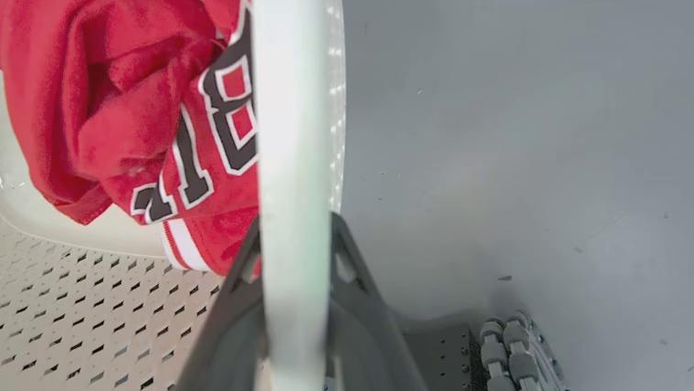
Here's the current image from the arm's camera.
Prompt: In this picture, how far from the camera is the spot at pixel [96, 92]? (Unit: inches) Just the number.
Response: 7.2

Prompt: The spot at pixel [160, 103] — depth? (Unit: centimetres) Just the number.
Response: 17.5

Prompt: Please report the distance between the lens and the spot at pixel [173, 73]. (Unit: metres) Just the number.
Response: 0.174

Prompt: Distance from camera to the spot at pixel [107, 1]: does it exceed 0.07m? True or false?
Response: true

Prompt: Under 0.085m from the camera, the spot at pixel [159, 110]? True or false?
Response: false

